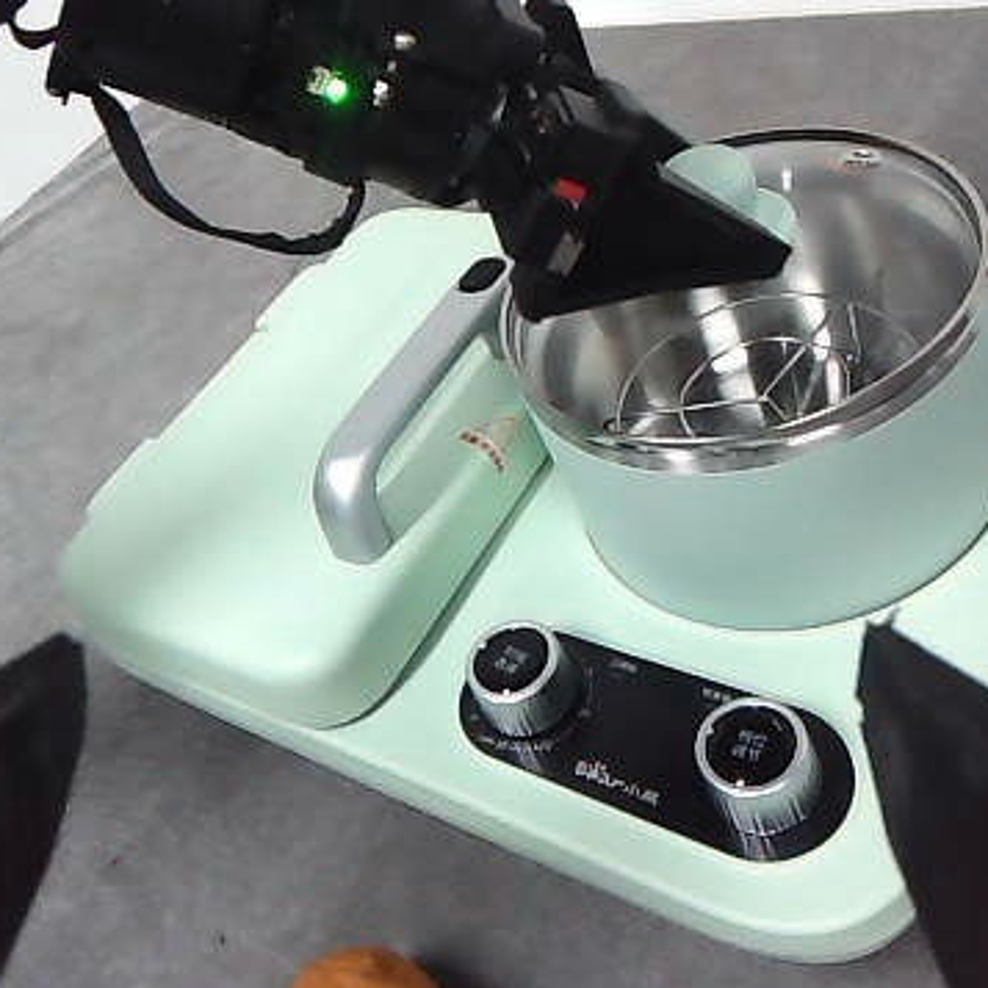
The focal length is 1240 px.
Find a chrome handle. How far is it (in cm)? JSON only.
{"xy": [347, 502], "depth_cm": 43.7}
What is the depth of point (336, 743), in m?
0.439
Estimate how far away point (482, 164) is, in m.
0.352
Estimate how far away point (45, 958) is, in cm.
47.6
